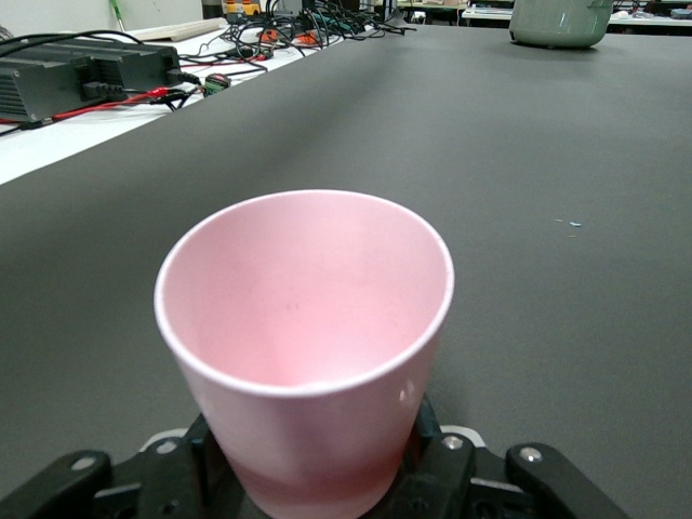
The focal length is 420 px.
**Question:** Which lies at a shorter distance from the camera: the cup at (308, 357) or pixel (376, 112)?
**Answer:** the cup at (308, 357)

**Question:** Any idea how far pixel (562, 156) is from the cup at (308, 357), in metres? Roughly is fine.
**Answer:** ~0.36 m

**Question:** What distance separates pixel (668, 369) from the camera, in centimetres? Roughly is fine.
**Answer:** ~18 cm

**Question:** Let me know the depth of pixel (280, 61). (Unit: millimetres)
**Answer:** ~876 mm

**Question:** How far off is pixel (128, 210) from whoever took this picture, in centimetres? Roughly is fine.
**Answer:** ~30 cm

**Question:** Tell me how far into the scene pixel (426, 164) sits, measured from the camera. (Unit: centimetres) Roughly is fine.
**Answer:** ~38 cm

